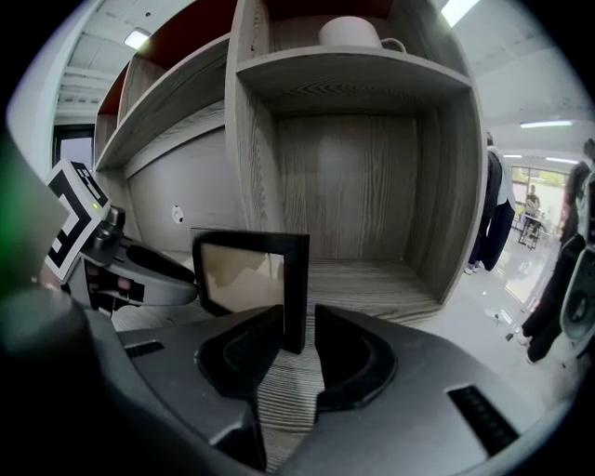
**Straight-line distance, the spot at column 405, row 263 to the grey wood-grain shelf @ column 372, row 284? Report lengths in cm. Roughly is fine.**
11cm.

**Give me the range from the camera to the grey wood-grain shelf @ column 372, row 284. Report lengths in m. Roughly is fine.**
0.20m.

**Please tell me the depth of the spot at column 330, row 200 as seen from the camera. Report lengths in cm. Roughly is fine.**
24cm.

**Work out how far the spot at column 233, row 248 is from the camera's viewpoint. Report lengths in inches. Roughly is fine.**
5in.

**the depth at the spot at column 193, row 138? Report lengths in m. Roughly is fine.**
0.22m.

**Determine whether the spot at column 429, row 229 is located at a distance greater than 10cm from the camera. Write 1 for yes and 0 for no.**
1

